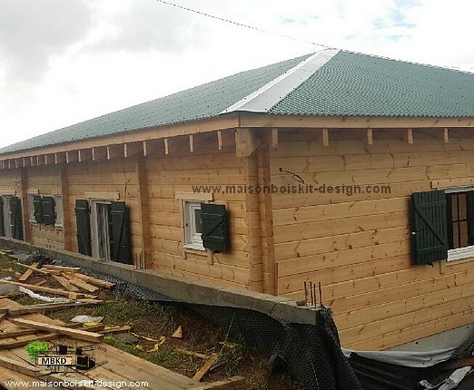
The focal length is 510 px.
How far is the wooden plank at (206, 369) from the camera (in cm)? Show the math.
Edge pixels: (217, 354), (195, 381)
Physical size ≈ 31.0 cm
Size in pixels = sqrt((217 - 195)^2 + (381 - 354)^2) = 35 px
Distance from the camera = focal length * physical size / size in pixels = 510 * 31.0 / 35 = 451.7 cm
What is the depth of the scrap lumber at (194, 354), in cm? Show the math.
Edge pixels: (174, 349), (208, 358)
Physical size ≈ 33.5 cm
Size in pixels = sqrt((208 - 174)^2 + (358 - 349)^2) = 35 px
Distance from the camera = focal length * physical size / size in pixels = 510 * 33.5 / 35 = 488.1 cm
